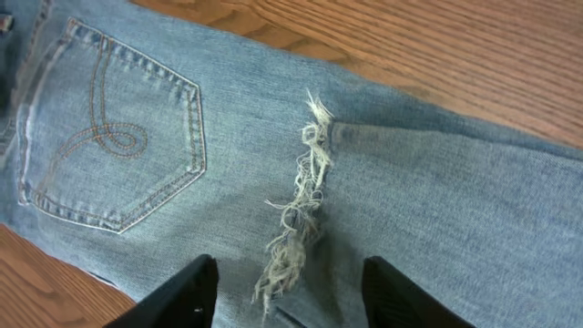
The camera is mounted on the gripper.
### How much should the hand move in the plane perpendicular to the gripper's axis to point right at the jeans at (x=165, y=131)?
left 0.086 meters and up 0.006 meters

### How far ahead of the fingertips is the jeans, measured along the gripper's pointing direction?
0.122 meters

